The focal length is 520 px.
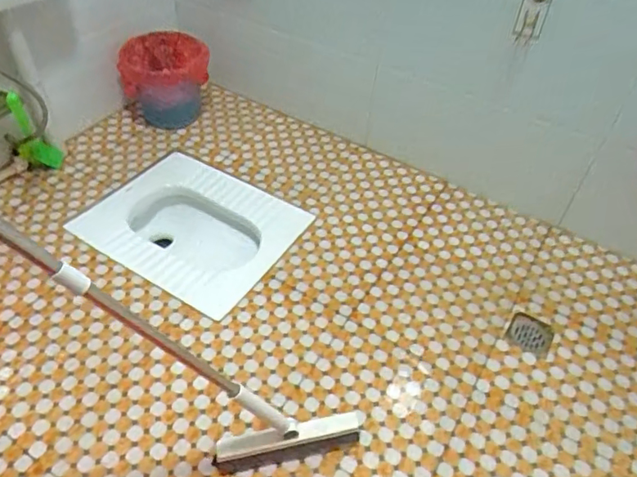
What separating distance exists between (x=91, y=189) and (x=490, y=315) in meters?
1.093

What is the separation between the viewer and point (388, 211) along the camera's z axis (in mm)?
1446

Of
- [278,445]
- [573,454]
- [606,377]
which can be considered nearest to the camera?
[278,445]

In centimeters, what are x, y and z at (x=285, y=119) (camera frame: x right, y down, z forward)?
(-10.9, -39.4, 172.9)

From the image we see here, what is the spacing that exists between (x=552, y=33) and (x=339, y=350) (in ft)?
2.789

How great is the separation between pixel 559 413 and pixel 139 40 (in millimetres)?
1509

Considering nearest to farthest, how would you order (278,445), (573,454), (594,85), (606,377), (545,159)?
(278,445), (573,454), (606,377), (594,85), (545,159)

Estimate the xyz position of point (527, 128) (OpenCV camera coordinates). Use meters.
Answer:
(0.596, -0.313, 1.516)

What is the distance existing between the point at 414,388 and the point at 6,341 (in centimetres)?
85.4

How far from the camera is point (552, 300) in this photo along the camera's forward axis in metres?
1.262

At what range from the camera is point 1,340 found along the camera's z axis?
1.070 m

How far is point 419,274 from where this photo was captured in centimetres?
129.5

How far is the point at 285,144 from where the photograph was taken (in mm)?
1618

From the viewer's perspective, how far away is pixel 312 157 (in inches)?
62.86

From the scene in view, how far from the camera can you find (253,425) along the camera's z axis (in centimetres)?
99.1

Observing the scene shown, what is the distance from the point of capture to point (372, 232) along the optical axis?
4.535 feet

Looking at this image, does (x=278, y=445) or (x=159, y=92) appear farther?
(x=159, y=92)

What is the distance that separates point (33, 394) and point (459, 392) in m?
0.844

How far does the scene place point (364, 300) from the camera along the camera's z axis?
1.229 m

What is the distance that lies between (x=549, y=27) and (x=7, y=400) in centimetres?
136.9

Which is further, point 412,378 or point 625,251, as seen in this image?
point 625,251

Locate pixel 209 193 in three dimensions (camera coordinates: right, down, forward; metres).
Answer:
(-0.306, -0.128, 1.461)

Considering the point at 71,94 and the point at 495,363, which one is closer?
the point at 495,363
